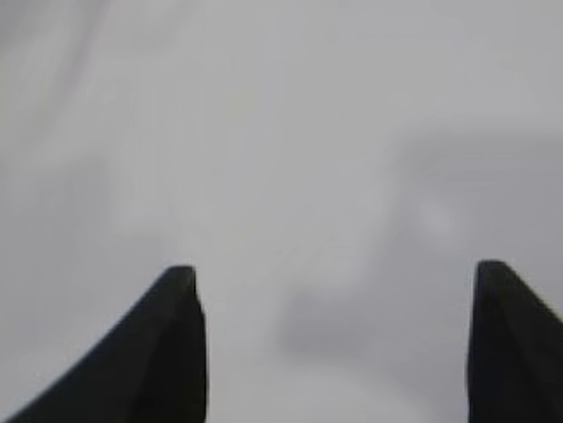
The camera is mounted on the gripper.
Input: please estimate depth for the surface at <47, 363>
Answer in a sentence.
Output: That's 378 mm.
Input: Can you tell how far the surface at <32, 97> is from the camera? Answer in a sentence.
Output: The camera is 455 mm from the surface at <32, 97>.
Input: Which is closest to the camera between the surface at <12, 6> and the surface at <80, 245>? Answer in a sentence.
Output: The closer one is the surface at <80, 245>.
Input: How far is the surface at <560, 231> from me, looking through this camera? Tell me briefly.
Output: Looks like 403 mm.
Input: Find the depth of the surface at <381, 307>. Tell me briefly.
Output: 386 mm or so.
Input: The surface at <271, 248> — depth? Answer in a sentence.
Output: The depth is 403 mm.
